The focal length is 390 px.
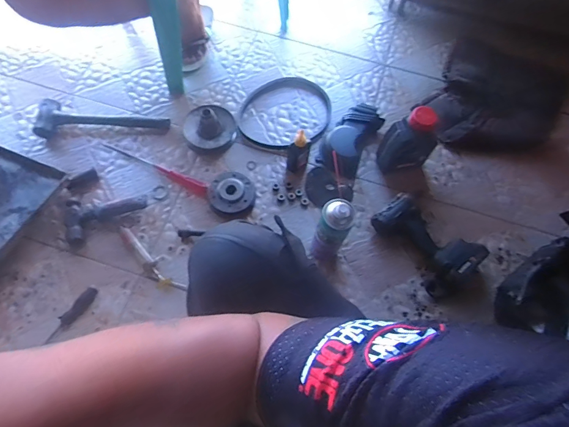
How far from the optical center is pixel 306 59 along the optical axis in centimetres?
119.3

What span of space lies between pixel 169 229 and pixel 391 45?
0.891 meters

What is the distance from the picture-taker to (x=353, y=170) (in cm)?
100.8

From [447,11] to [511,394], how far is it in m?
1.477

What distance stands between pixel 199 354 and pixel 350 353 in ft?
0.331

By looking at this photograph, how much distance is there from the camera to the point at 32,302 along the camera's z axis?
0.846 metres

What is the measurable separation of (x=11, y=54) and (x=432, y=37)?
1.294 meters

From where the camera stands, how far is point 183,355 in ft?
0.828

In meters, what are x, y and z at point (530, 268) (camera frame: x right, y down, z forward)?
(0.506, 0.113, 0.807)

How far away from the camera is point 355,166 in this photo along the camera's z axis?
1006 millimetres

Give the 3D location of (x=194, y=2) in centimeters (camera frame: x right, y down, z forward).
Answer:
(-23.5, -54.8, 102.0)

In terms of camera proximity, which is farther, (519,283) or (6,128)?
(6,128)

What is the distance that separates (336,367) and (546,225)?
90.1 centimetres

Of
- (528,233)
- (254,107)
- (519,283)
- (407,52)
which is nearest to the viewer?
(519,283)

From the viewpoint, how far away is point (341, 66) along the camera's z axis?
3.869 ft

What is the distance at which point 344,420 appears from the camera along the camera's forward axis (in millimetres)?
244

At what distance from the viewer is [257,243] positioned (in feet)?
1.349

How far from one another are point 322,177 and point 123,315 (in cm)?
56.5

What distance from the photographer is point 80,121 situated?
3.413ft

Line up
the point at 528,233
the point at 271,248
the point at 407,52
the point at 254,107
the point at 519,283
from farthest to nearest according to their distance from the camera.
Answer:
the point at 407,52
the point at 254,107
the point at 528,233
the point at 519,283
the point at 271,248

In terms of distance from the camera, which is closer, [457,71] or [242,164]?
[242,164]

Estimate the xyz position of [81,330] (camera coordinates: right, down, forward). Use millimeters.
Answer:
(-423, 242, 816)

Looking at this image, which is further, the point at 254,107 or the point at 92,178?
the point at 254,107
